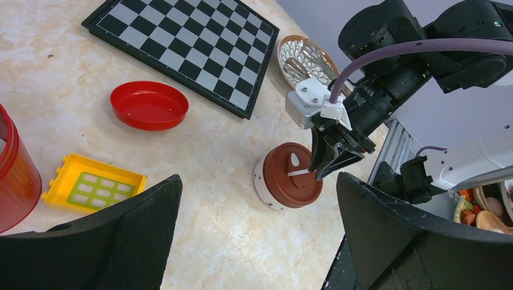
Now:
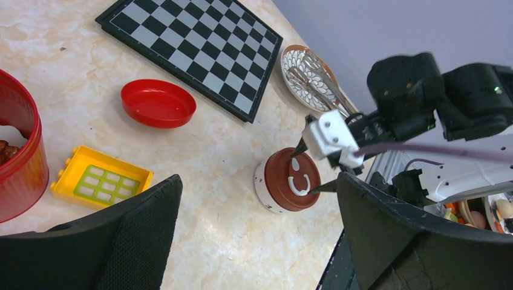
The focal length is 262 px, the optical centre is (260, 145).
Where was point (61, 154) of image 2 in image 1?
[53, 163]
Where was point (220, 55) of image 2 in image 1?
[213, 51]
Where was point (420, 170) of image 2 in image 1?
[425, 157]
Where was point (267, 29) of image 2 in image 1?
[262, 20]
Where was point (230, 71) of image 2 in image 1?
[224, 67]
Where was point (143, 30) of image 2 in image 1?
[131, 31]
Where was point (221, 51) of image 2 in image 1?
[214, 46]
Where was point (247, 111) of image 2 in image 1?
[243, 107]
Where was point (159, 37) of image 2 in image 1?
[148, 37]
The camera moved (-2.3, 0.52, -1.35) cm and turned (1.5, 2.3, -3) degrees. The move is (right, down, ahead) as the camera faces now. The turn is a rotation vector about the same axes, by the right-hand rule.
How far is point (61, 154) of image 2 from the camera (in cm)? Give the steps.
Match in image 1: (53, 163)
Lens distortion: small
With the camera's turn undone = (53, 163) rotated by (-1.5, -2.3, 3) degrees = (34, 159)
Disparity in x = 34 - 61 = -27 px
Pixels from centre = 34 - 260 = -226 px
Depth = (focal length * move right - pixels from centre * move ahead) / disparity = (262 * (-2.3) - (-226) * (-1.35)) / (-27) = (-602.6 - 305.1) / (-27) = -907.7 / (-27) = 33.6 cm
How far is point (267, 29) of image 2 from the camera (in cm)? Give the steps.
Match in image 1: (262, 20)
Lens distortion: small
With the camera's turn undone = (262, 20) rotated by (-1.5, -2.3, 3) degrees = (258, 28)
Disparity in x = 258 - 267 = -9 px, too small to triangulate
Estimated depth: about 67.8 cm
